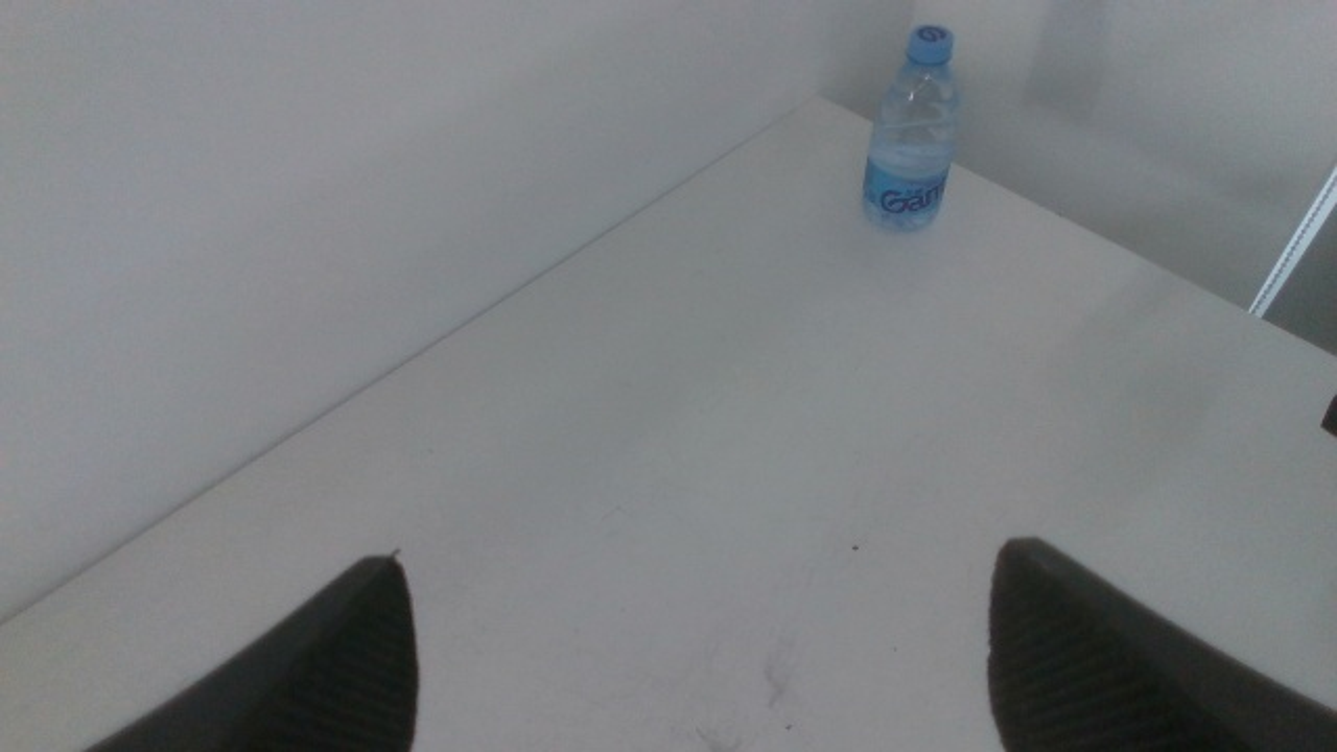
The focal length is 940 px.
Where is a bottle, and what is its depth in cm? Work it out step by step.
Location: (911, 145)
Opposite edges: (875, 118), (952, 137)
Size in the image = sqrt((952 - 875)**2 + (137 - 118)**2) = 79 px
Real size ~ 5.9 cm
Depth = focal length * real size / size in the image = 940 * 5.9 / 79 = 70.2 cm
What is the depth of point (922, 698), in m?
0.541
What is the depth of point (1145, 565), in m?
0.586
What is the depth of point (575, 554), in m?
0.612
